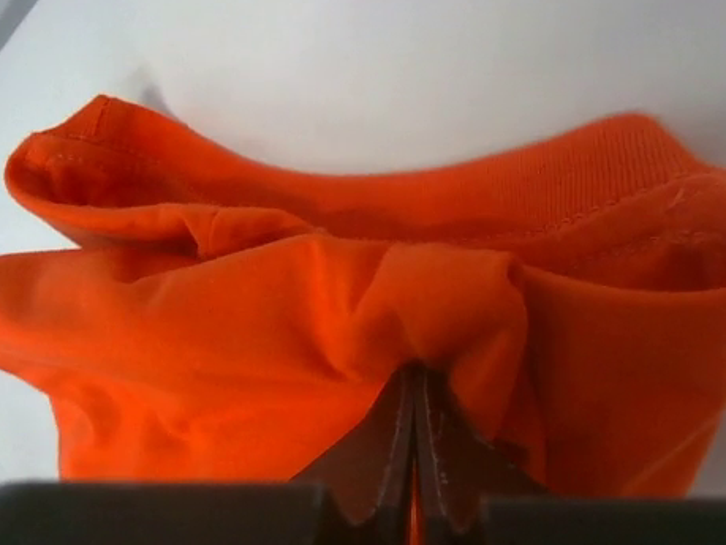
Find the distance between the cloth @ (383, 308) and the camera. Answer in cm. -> 14.5 cm.
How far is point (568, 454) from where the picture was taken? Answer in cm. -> 14.3 cm.
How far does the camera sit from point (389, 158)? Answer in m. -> 0.204 m.
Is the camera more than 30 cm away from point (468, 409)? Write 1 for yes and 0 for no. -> 0
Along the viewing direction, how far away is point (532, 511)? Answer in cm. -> 3.0 cm.
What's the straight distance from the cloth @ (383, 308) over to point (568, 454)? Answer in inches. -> 2.3 in.
